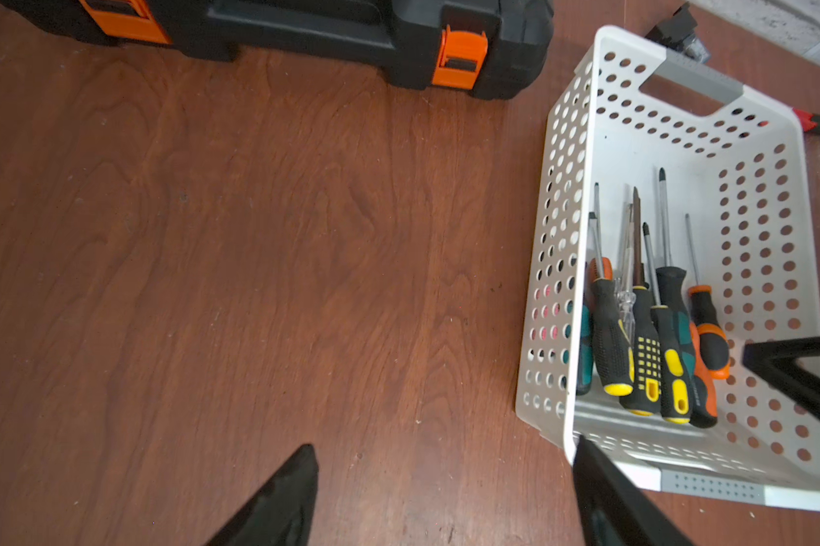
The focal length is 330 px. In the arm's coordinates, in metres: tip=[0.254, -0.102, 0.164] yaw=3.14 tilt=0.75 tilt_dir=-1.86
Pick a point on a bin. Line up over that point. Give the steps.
Bin: pixel (554, 218)
Spot straight below the gripper: (392, 395)
Gap right in the image ≈ 0.119 m
Gap up in the image ≈ 0.122 m
Image right, in the arm's axes = (cos(yaw), sin(yaw)) = (cos(3.14), sin(3.14)) = (-1.000, 0.002)
Image up, in the arm's axes = (-sin(yaw), cos(yaw)) = (-0.002, -1.000)
Move = gap right × image right + gap up × image up = 0.119 × (-1.000, 0.002) + 0.122 × (-0.002, -1.000) = (-0.119, -0.122) m
Goal = tip + move = (0.254, -0.102) + (-0.119, -0.122) = (0.135, -0.224) m
Length of the move = √((-0.119)² + (-0.122)²) = 0.170 m
Lined up before moving (within 0.02 m)? 0.170 ≥ 0.02, so no
